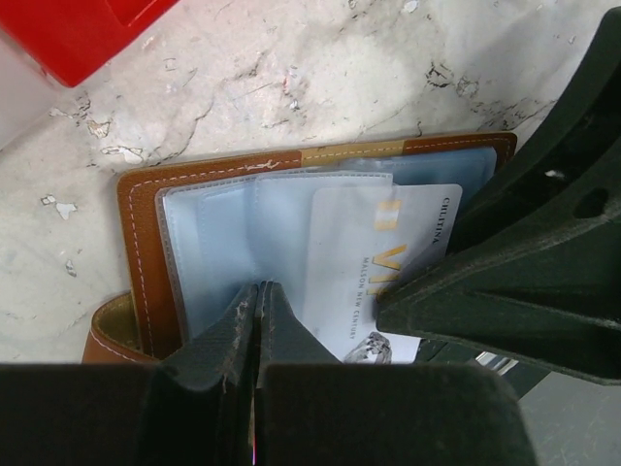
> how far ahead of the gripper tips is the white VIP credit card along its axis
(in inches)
About 0.6 in.
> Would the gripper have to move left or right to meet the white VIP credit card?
Right.
